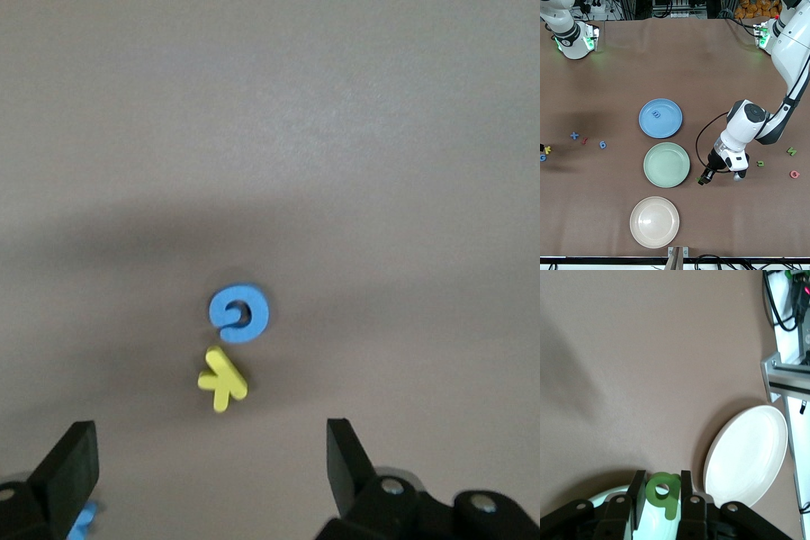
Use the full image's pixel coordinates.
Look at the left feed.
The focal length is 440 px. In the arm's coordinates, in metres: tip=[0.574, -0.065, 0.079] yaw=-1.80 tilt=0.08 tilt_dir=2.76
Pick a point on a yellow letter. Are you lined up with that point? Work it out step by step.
Yellow letter: pixel (222, 379)
Where the gripper would land: (221, 355)
Error right in the image ≈ -0.001 m
Error up in the image ≈ -0.015 m
Image right, in the arm's axes = (cos(yaw), sin(yaw)) = (cos(-1.80), sin(-1.80)) = (-0.227, -0.974)
Image up, in the arm's axes = (-sin(yaw), cos(yaw)) = (0.974, -0.227)
Move = error right * image right + error up * image up = -0.001 * (-0.227, -0.974) + (-0.015) * (0.974, -0.227) = (-0.014, 0.004) m
New position = tip + move = (0.574, -0.065) + (-0.014, 0.004) = (0.560, -0.061) m
Distance to move = sqrt((-0.014)^2 + 0.004^2) = 0.015 m
Lined up (within 0.02 m)? 0.015 < 0.02, so yes
